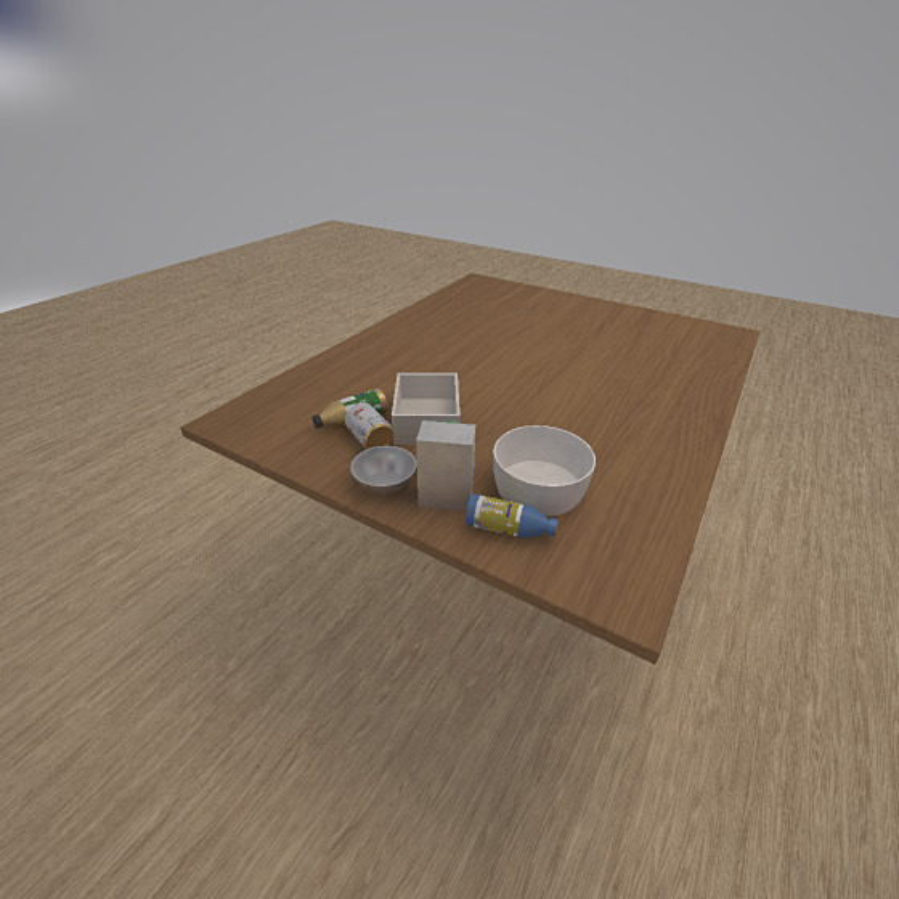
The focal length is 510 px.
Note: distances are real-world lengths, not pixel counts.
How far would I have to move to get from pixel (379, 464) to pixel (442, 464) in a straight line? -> ~202 millimetres.
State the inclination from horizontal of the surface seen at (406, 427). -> ~90°.
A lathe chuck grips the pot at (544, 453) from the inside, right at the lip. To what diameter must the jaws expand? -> ~191 millimetres.
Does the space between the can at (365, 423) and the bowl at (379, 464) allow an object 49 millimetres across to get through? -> No.
